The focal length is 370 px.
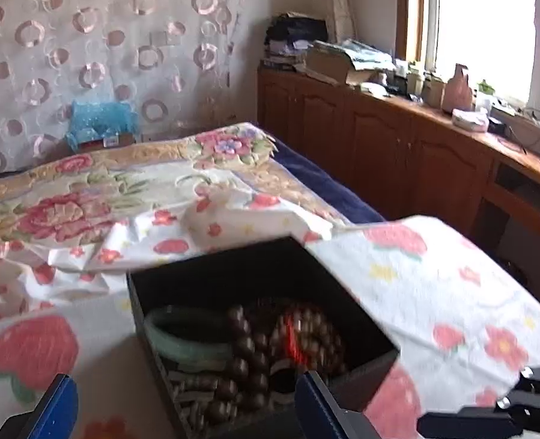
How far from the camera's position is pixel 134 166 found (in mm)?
1193

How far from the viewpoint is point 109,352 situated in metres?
0.231

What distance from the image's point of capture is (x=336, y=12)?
188.0cm

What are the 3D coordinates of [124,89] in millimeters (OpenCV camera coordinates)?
(-753, -740, 1842)

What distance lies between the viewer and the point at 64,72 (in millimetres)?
1613

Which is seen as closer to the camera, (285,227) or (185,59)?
(285,227)

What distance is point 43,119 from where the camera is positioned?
164.1 cm

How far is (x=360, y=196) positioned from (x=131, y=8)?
150.7cm

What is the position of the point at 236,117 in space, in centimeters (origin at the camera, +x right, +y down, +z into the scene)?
(-18.4, -63.9, 225.6)

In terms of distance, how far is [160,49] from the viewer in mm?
1828

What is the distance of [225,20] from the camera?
1917 mm

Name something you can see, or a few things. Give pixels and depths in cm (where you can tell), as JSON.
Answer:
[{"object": "bangle", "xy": [181, 346]}, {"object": "bed", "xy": [80, 199], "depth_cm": 100.2}]

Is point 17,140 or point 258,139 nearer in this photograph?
point 258,139

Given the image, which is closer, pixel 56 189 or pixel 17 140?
pixel 56 189

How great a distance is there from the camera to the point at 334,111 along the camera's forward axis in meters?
1.780

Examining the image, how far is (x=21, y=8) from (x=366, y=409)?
2038mm

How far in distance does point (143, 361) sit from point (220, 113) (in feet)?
6.853

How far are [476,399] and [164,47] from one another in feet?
6.752
